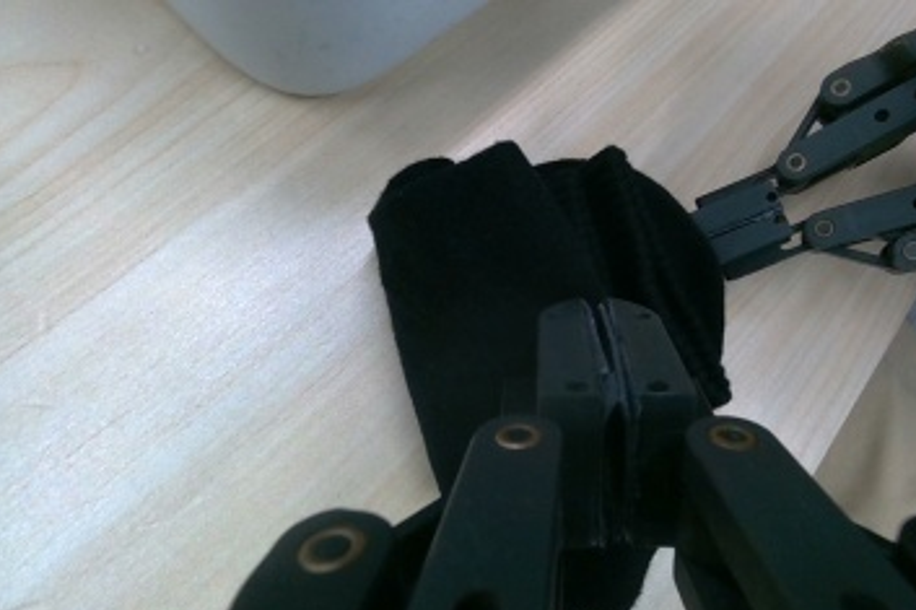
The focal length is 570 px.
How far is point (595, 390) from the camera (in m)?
0.080
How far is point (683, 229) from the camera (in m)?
0.150
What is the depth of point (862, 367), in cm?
20.9
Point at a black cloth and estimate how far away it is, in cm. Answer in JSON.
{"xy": [509, 237], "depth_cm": 12.0}
